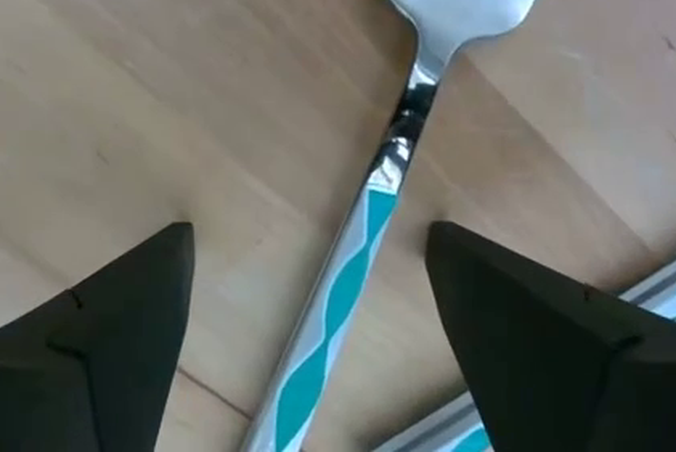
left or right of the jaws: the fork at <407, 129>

right

